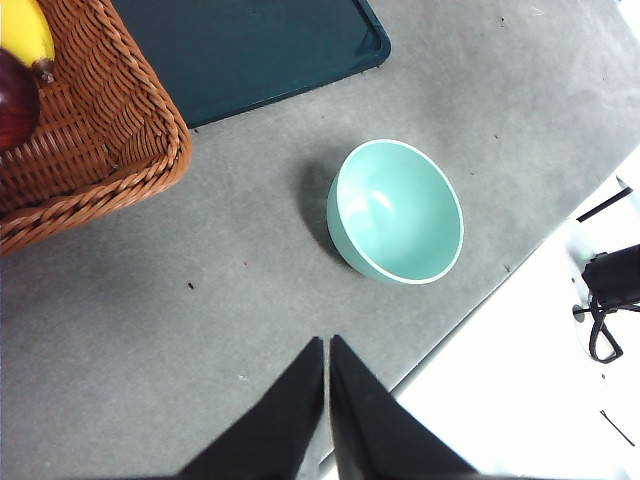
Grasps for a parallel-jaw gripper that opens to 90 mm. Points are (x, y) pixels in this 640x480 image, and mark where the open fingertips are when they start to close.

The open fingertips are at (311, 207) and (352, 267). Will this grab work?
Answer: No

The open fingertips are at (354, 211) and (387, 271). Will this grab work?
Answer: No

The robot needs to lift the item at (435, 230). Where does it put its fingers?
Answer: [[310, 158], [361, 195]]

